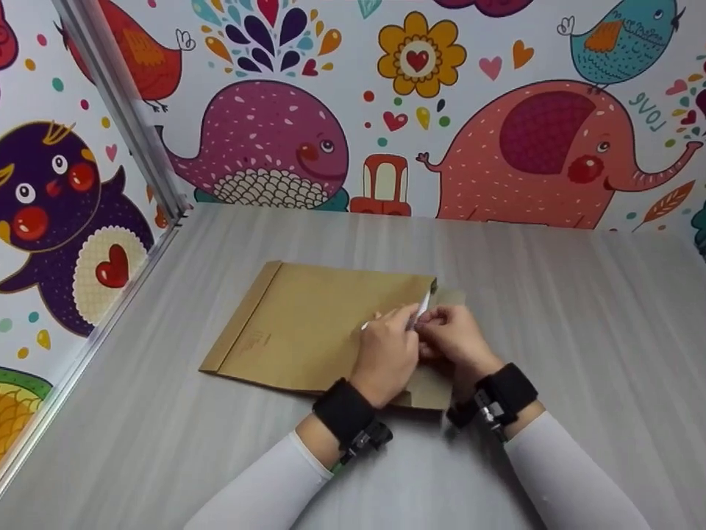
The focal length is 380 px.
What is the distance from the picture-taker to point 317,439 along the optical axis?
44.5cm

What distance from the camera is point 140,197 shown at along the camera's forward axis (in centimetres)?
83.8

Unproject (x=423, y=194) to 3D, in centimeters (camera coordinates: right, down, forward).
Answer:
(15.0, -15.0, 80.4)

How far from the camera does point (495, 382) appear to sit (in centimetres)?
47.5

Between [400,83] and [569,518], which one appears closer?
[569,518]

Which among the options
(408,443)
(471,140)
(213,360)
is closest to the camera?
(408,443)

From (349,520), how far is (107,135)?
74.9 cm

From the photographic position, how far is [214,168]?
84.3 cm

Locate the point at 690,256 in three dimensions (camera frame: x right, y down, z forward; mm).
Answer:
(708, -17, 737)

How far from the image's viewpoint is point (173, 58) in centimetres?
68.3

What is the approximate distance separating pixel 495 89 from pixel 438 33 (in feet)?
0.437

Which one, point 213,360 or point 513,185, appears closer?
point 213,360

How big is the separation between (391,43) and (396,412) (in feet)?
1.876

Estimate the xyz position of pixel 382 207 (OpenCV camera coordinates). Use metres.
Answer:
(0.066, -0.127, 0.849)

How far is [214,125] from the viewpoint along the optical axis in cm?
76.5

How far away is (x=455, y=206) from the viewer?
0.810 metres

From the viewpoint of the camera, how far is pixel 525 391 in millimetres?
469

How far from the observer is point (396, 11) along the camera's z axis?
573 mm

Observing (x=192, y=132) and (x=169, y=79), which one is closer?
(x=169, y=79)

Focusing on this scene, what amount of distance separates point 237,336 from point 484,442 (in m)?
0.416

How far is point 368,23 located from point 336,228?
0.388 m

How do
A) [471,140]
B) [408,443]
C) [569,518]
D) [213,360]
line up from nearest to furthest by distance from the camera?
1. [569,518]
2. [408,443]
3. [213,360]
4. [471,140]

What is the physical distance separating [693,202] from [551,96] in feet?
1.319
